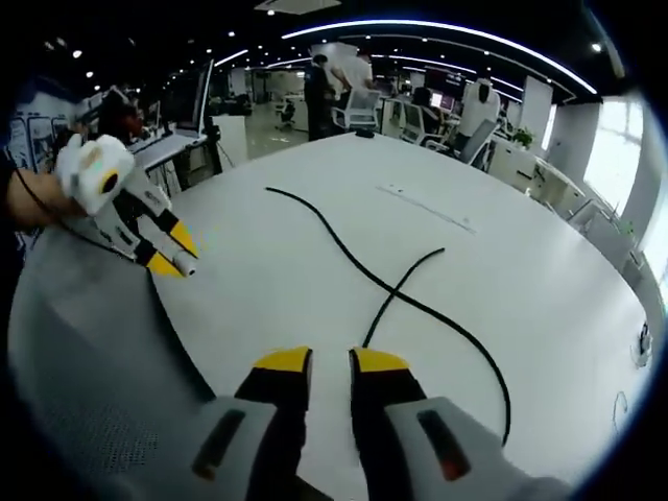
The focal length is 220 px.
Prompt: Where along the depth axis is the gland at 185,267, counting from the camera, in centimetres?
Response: 20.5cm

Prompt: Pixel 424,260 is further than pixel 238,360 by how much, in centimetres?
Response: 14.1cm

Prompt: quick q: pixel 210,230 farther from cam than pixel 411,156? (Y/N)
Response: N

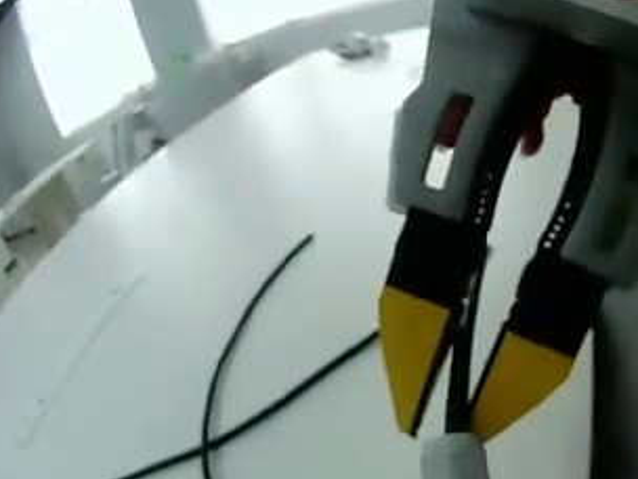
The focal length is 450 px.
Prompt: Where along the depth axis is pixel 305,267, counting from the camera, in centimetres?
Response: 45.3cm

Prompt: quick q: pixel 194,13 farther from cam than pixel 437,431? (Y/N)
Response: Y

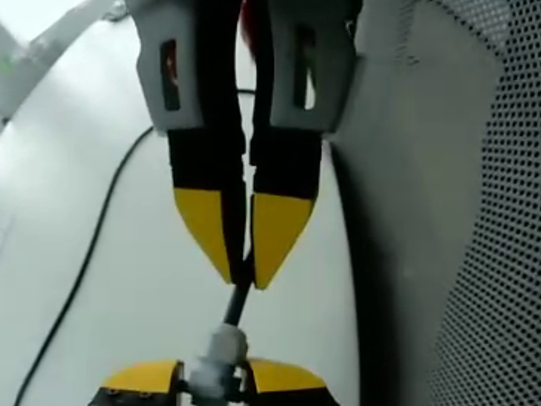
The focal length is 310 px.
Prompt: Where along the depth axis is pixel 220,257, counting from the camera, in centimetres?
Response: 12.2cm

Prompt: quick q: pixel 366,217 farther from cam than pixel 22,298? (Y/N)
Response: N

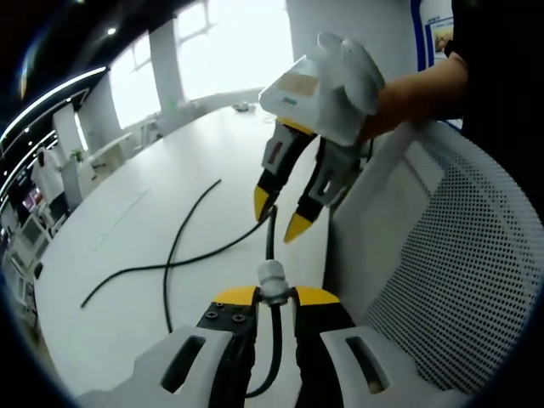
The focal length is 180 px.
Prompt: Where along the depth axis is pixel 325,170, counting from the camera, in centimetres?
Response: 15.7cm

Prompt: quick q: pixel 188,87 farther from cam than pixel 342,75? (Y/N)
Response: Y

